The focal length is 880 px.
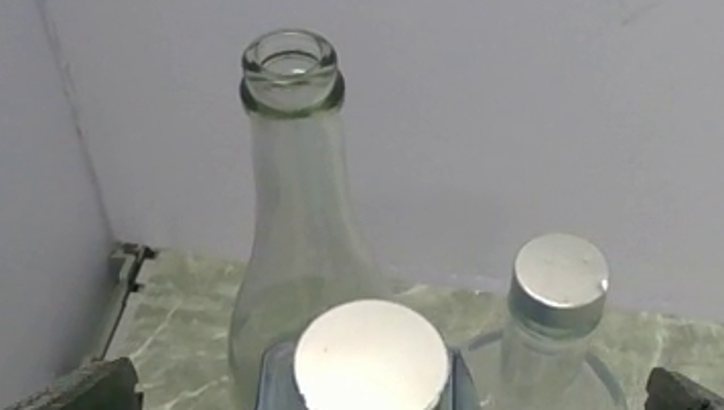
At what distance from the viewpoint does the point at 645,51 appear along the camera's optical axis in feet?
1.467

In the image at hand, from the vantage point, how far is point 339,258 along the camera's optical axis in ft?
1.089

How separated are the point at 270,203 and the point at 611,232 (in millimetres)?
297

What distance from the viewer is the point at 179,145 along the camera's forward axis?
1.839 ft

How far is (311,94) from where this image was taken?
0.270 m

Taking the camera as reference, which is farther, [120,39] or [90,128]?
[90,128]

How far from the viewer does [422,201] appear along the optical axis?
550 mm

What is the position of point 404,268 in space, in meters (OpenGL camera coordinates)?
(0.030, -0.044, -0.593)

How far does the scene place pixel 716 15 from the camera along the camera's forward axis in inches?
16.71

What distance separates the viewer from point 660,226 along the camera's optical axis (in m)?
0.525

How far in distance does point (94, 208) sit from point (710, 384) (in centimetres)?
41.8

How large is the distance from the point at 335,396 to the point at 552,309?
12.7 centimetres

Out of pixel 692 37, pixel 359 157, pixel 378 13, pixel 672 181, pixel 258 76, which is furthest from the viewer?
pixel 359 157

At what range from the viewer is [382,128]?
20.37 inches

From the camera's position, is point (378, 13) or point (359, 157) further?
point (359, 157)

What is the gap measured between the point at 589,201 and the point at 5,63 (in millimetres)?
331

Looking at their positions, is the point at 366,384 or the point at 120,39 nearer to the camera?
the point at 366,384

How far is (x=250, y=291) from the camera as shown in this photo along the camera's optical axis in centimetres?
34.2

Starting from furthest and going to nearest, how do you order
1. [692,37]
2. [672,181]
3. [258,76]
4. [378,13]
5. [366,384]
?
[672,181] → [378,13] → [692,37] → [258,76] → [366,384]

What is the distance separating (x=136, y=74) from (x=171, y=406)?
197 millimetres

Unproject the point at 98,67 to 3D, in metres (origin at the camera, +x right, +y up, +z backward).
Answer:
(-0.152, 0.078, -0.529)

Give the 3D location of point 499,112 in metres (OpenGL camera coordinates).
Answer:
(0.078, 0.051, -0.493)

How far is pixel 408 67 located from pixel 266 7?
0.081m
